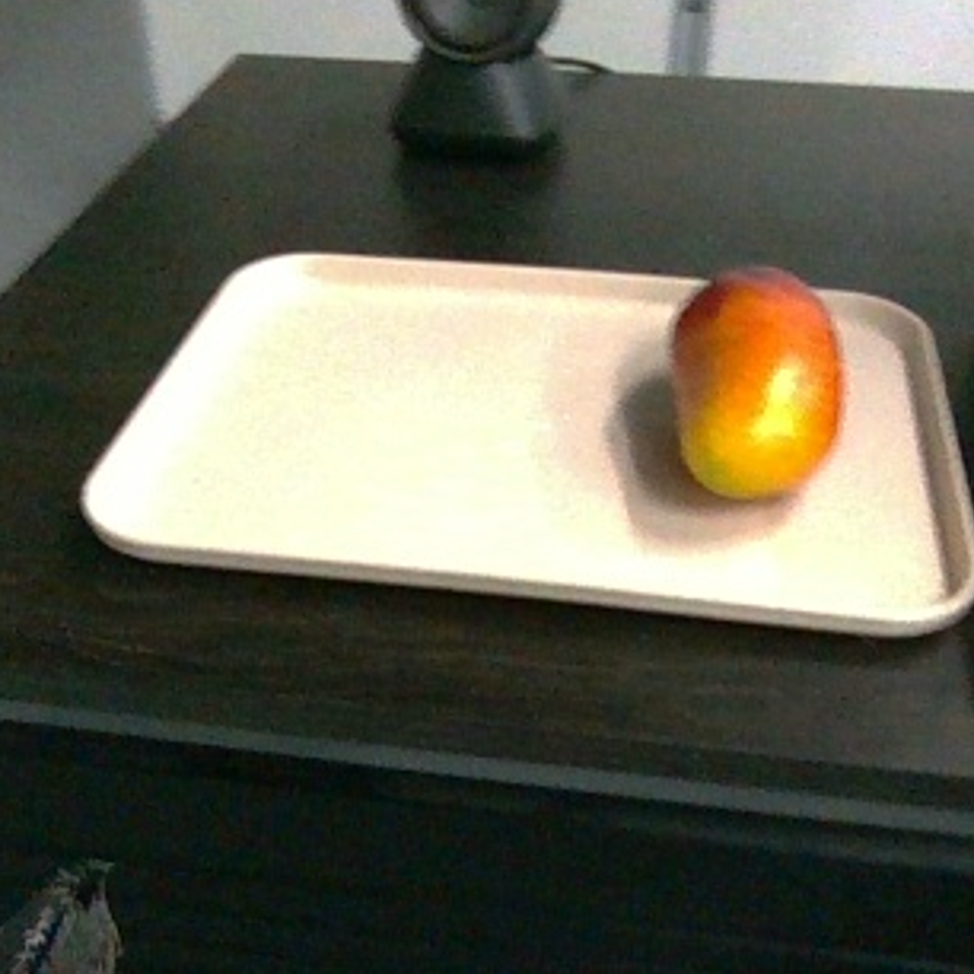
If you trim the photo inward from its right edge, which gets cut off first, the dark red mango seen at [759, 380] or the round black barcode scanner seen at [475, 7]?
[A] the dark red mango [B] the round black barcode scanner
[A]
With equal real widths, which would appear wider in the image: the round black barcode scanner seen at [475, 7] or the dark red mango seen at [759, 380]?
[A] the dark red mango [B] the round black barcode scanner
[A]
Suppose the picture is mirrored left-to-right. Is the round black barcode scanner seen at [475, 7] then to the right or left of the dark red mango seen at [759, 380]?
[A] right [B] left
[A]
If a robot cleared objects in order of distance from the camera, farthest first, would the round black barcode scanner seen at [475, 7] be cleared before the dark red mango seen at [759, 380]?
[A] no [B] yes
[B]
A horizontal line sweeps down the photo from the top edge. Which of the dark red mango seen at [759, 380] or the round black barcode scanner seen at [475, 7] does it touch first?
[A] the round black barcode scanner [B] the dark red mango
[A]
